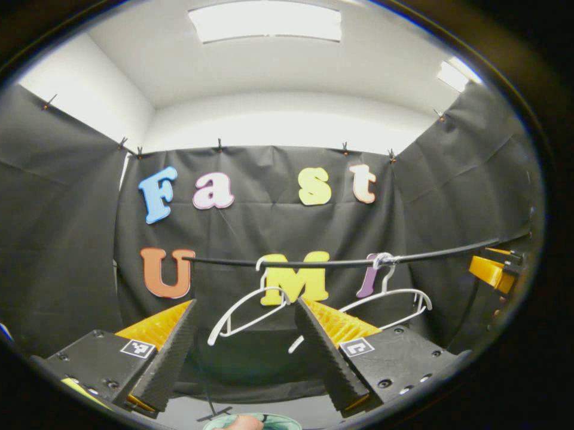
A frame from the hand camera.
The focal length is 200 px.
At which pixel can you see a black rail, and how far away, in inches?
(x=346, y=263), 13.4 in

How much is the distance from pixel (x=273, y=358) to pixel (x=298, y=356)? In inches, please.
5.0 in

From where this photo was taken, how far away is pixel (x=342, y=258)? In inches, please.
Somewhere near 34.1 in.

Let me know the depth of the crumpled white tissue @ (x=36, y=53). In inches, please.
I can't see the crumpled white tissue here.

